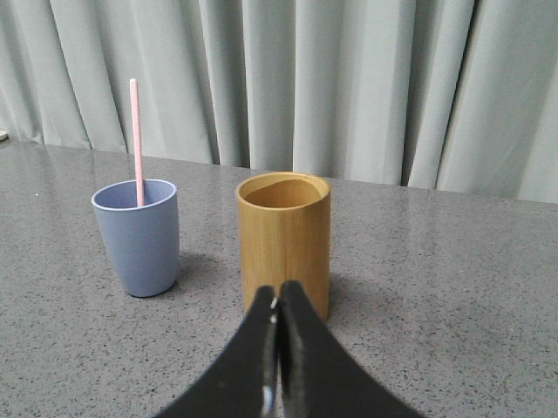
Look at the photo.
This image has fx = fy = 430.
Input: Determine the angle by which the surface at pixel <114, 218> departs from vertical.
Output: Approximately 7 degrees.
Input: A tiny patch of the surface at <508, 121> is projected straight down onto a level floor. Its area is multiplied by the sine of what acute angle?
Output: Approximately 2 degrees.
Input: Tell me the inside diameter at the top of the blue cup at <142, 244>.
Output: Approximately 72 millimeters.
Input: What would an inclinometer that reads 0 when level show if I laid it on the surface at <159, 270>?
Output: Approximately 81 degrees.
